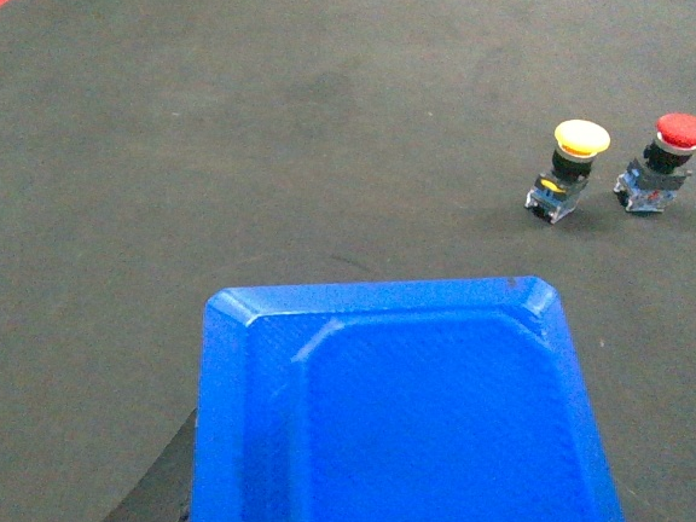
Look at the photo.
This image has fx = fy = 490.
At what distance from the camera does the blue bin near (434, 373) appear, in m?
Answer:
About 0.063m from the camera.
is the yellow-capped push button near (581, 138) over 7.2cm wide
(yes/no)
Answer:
No
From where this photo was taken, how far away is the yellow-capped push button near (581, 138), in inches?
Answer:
I'd say 14.5in.
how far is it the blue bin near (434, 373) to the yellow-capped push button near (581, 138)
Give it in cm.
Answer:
approx 37.5cm
